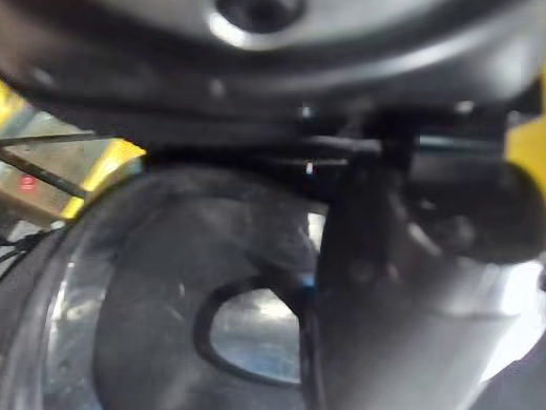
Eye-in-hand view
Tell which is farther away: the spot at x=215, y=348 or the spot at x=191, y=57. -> The spot at x=215, y=348
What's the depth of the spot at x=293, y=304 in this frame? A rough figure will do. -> About 9 centimetres
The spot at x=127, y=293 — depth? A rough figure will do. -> About 9 centimetres
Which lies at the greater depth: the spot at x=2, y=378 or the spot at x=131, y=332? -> The spot at x=131, y=332
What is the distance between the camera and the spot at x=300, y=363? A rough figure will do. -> About 8 centimetres
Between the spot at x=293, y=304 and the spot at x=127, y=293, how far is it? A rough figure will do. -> About 5 centimetres
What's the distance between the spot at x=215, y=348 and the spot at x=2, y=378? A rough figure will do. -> About 5 centimetres
